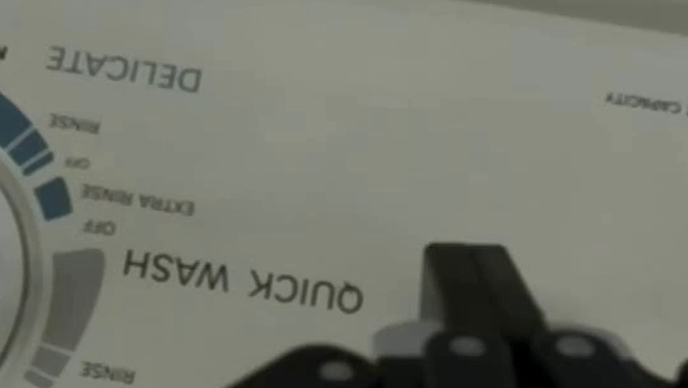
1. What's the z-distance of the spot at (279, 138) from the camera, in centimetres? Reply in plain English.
The spot at (279, 138) has a depth from the camera of 19.2 centimetres.
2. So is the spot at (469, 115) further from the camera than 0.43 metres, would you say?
no
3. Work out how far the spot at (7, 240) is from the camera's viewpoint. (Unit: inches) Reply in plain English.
Measured from the camera, the spot at (7, 240) is 7.2 inches away.
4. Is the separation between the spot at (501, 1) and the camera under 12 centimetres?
no
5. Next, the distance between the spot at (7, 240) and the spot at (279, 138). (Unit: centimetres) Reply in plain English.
The real-world distance between the spot at (7, 240) and the spot at (279, 138) is approximately 5.8 centimetres.
